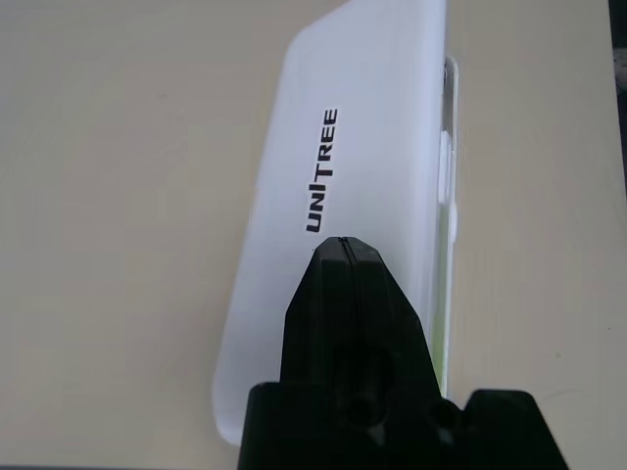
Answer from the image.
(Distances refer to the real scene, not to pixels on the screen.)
What is the distance between the spot at column 94, row 130 and the spot at column 126, row 188, measured point to point?
51mm
What depth does the camera see the spot at column 480, row 76 at?
201mm
What depth would a depth sensor at the camera report for the spot at column 94, row 130?
231mm
Quick one: depth of the spot at column 585, row 175?
174mm
